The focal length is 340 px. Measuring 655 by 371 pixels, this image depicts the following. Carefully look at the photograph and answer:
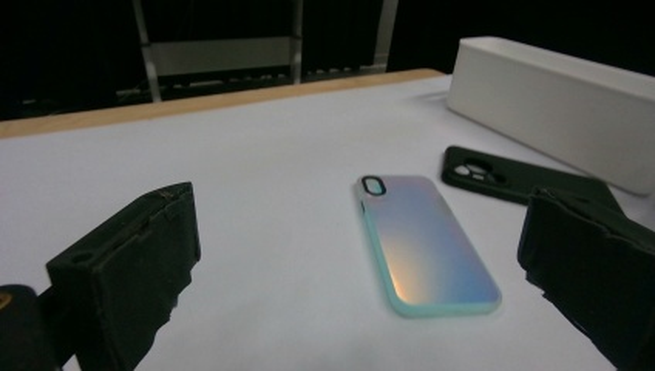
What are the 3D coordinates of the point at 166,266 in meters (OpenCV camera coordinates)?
(-0.037, 0.018, 0.076)

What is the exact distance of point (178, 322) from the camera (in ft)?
0.627

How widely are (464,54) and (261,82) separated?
1988 millimetres

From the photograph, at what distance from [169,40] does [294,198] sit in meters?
1.652

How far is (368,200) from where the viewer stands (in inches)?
11.51

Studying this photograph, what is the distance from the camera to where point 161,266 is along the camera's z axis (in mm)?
74

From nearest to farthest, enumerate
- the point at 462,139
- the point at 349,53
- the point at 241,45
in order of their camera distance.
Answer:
the point at 462,139 < the point at 241,45 < the point at 349,53

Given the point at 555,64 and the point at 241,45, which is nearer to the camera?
the point at 555,64

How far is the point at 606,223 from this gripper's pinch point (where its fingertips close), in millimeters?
66

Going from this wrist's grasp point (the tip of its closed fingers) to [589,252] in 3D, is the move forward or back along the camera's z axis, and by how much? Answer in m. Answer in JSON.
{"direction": "back", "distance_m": 0.041}

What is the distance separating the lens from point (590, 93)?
347 mm

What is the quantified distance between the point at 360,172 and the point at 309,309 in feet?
0.547

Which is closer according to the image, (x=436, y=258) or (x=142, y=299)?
(x=142, y=299)

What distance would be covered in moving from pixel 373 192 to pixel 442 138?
0.172m

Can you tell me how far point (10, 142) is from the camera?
32.4 cm

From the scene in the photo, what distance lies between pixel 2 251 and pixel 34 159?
0.122m

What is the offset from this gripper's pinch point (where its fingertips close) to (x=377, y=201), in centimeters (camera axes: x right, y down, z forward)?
(3.3, 0.6, 17.7)

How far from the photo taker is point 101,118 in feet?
1.388

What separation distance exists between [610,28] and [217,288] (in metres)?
1.125

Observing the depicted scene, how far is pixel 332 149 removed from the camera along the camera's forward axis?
373 millimetres

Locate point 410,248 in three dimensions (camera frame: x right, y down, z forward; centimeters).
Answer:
(6.1, 4.6, 24.7)

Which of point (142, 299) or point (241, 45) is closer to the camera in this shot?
point (142, 299)

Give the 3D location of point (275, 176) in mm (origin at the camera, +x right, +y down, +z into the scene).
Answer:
(-49, -9, 319)

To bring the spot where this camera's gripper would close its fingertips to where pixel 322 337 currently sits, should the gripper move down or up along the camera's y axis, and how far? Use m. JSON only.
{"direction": "down", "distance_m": 0.079}

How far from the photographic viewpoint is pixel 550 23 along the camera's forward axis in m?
0.977

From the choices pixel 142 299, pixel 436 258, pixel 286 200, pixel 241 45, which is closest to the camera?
pixel 142 299

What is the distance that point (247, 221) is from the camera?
0.870 ft
